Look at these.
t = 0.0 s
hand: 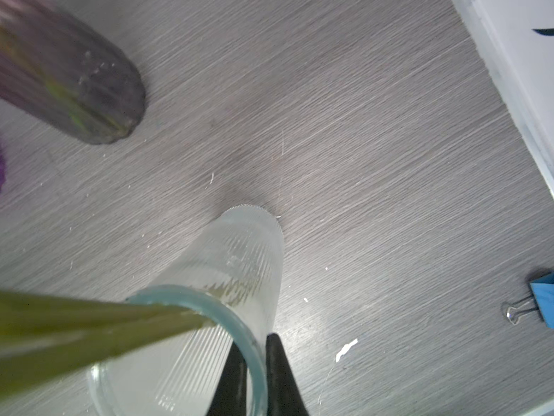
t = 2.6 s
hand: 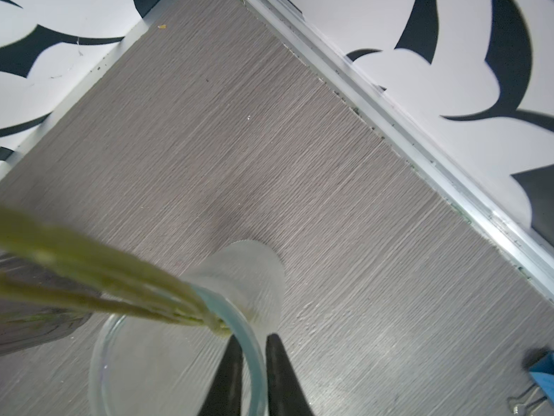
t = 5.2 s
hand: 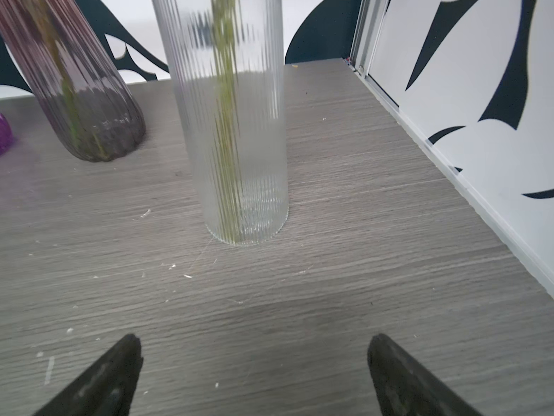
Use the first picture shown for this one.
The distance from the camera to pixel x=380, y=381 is 291mm.
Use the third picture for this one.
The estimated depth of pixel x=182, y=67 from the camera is 139mm.
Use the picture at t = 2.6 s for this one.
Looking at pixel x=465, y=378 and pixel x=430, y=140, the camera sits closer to pixel x=465, y=378.
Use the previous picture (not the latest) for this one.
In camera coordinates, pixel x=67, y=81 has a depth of 305mm.
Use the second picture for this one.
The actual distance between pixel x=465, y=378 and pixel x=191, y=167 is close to 383mm.
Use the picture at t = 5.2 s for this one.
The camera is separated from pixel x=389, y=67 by 443mm.
